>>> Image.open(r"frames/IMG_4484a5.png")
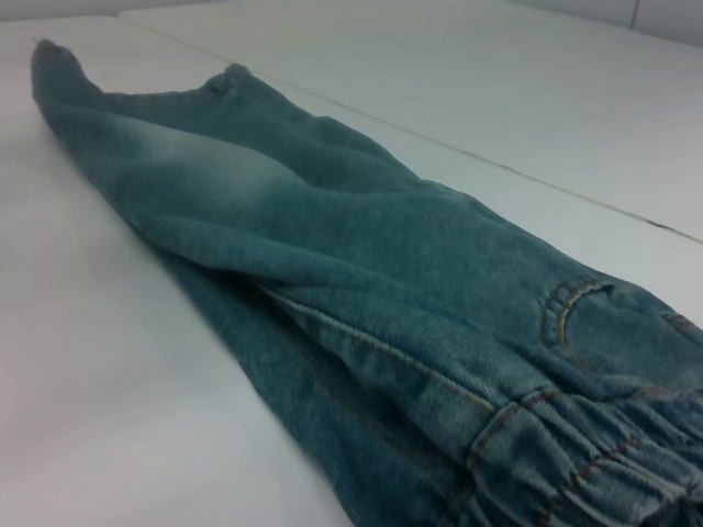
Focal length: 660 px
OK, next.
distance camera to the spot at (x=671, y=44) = 0.938 m
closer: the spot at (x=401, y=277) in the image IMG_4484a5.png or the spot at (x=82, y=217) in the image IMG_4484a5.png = The spot at (x=401, y=277) in the image IMG_4484a5.png
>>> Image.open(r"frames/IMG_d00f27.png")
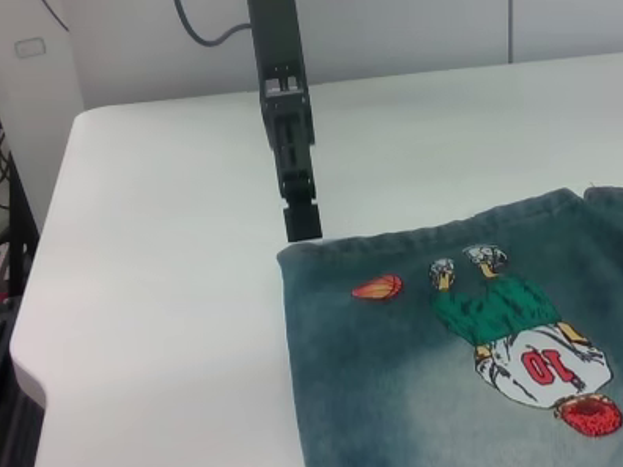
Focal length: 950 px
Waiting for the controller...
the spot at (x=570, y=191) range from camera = 0.596 m
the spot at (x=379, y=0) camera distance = 0.840 m
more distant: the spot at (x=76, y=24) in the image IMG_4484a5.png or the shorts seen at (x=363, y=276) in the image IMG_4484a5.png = The spot at (x=76, y=24) in the image IMG_4484a5.png
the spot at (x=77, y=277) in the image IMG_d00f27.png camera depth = 0.568 m
